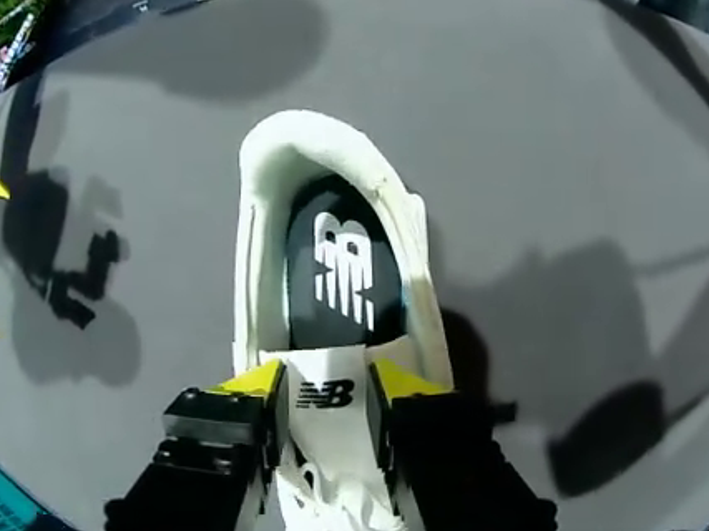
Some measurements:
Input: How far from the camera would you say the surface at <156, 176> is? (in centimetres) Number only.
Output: 24.0
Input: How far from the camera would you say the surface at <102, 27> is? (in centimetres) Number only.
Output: 126.4
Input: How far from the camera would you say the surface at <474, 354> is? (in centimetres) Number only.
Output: 20.4
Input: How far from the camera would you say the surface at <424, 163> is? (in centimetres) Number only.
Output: 21.8
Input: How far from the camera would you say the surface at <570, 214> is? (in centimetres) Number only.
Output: 20.3
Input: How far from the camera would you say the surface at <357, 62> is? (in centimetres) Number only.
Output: 23.0
